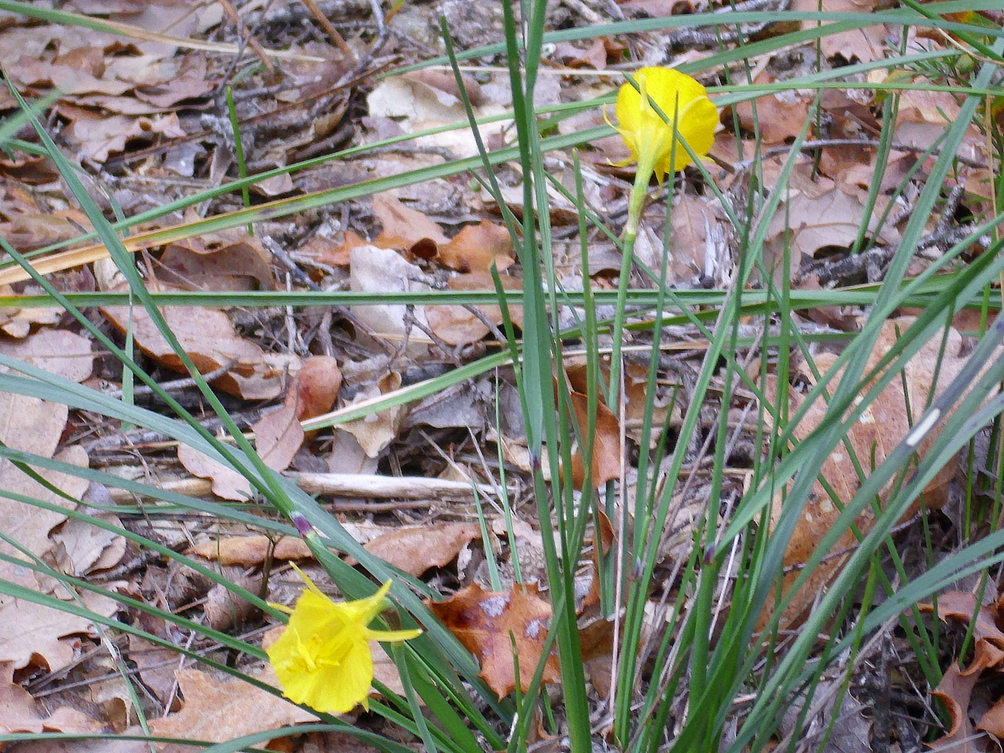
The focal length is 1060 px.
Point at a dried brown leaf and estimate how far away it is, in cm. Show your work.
Position in the image: (867, 450)
Endpoints: (764, 621), (948, 329)
Size in pixels = √((948 − 764)² + (621 − 329)²) = 345 px
Real size ≈ 10.6 cm
Depth = focal length × real size ÷ size in pixels = 1060 × 10.6 ÷ 345 = 32.6 cm
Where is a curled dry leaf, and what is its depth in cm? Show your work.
Position in the image: (202, 346)
Endpoints: (105, 306), (280, 382)
Size in pixels = √((280 − 105)² + (382 − 306)²) = 191 px
Real size ≈ 7.3 cm
Depth = focal length × real size ÷ size in pixels = 1060 × 7.3 ÷ 191 = 40.5 cm
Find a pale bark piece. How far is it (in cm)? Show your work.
Position in the image: (390, 487)
Endpoints: (296, 481), (495, 493)
Size in pixels = √((495 − 296)² + (493 − 481)²) = 199 px
Real size ≈ 6.9 cm
Depth = focal length × real size ÷ size in pixels = 1060 × 6.9 ÷ 199 = 36.8 cm
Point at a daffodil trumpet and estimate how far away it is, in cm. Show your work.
Position in the image: (663, 128)
Endpoints: (630, 236), (679, 71)
Size in pixels = √((679 − 630)² + (236 − 71)²) = 172 px
Real size ≈ 4.4 cm
Depth = focal length × real size ÷ size in pixels = 1060 × 4.4 ÷ 172 = 27.1 cm
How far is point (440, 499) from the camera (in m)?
0.365
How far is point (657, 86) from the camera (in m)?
0.273
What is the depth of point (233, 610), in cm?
32.9
